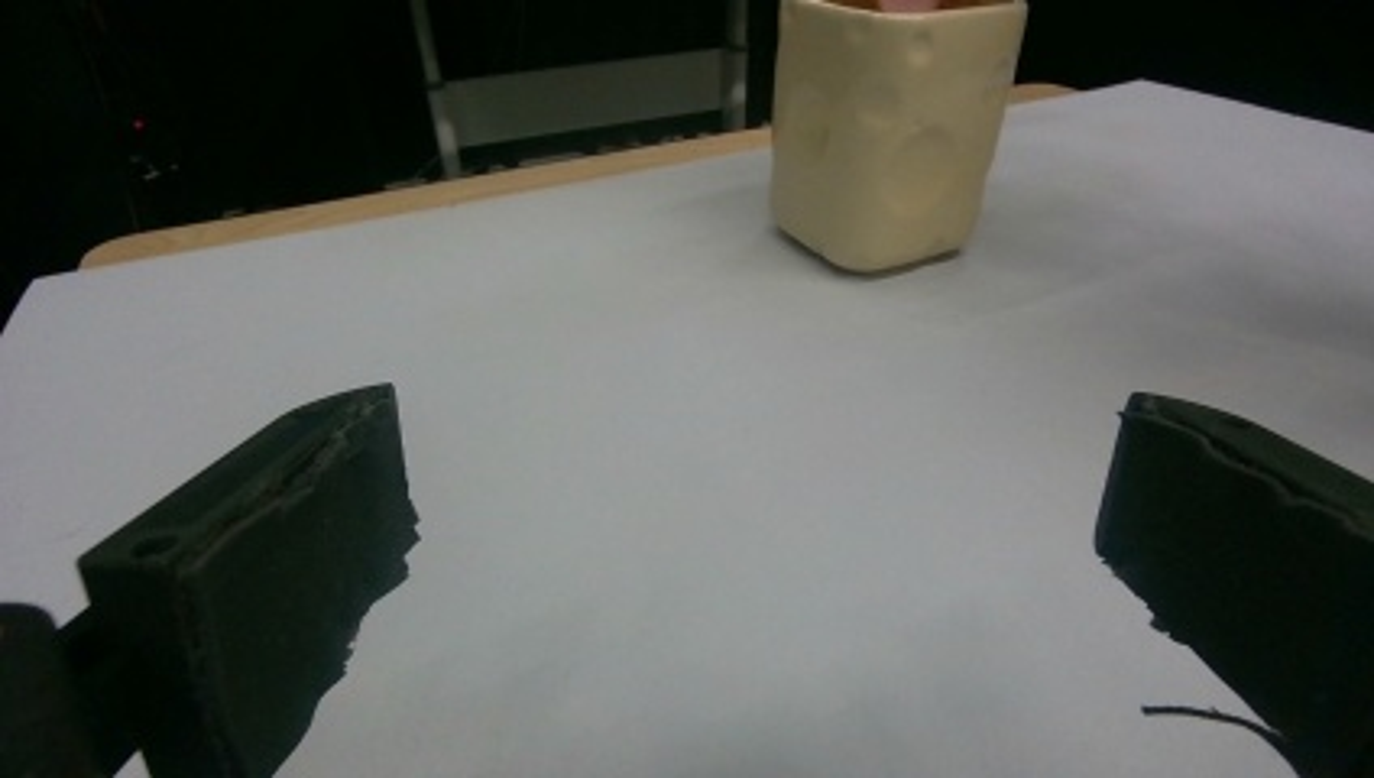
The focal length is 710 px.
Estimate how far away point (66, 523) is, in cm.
21.3
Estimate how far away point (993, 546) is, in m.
0.202
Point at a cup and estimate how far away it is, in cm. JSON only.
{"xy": [892, 137], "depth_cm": 28.5}
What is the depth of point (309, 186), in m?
1.610
